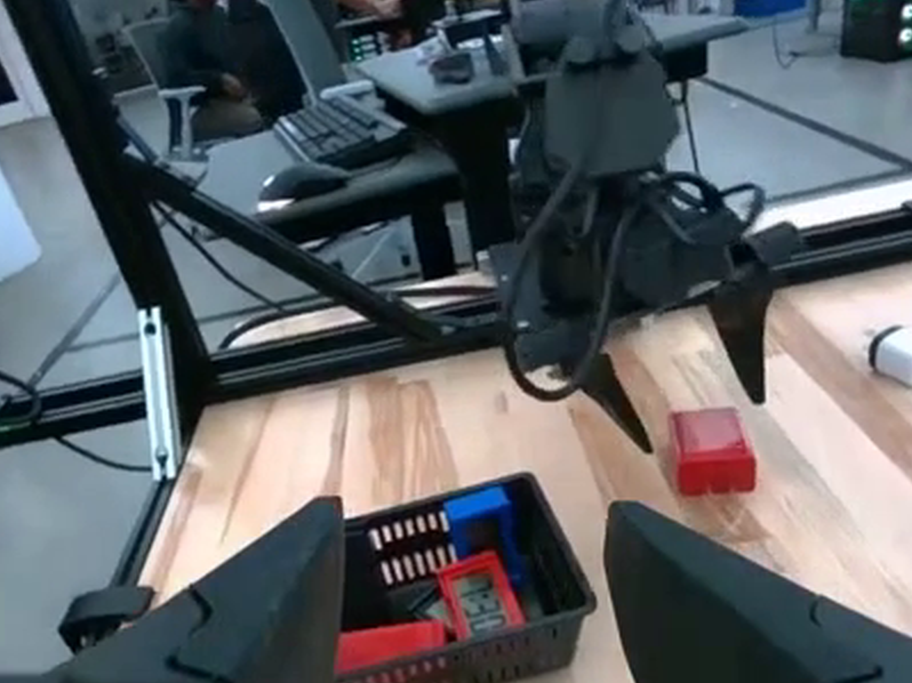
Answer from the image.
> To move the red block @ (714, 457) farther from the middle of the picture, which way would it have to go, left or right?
right
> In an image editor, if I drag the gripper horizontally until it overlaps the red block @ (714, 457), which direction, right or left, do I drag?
right
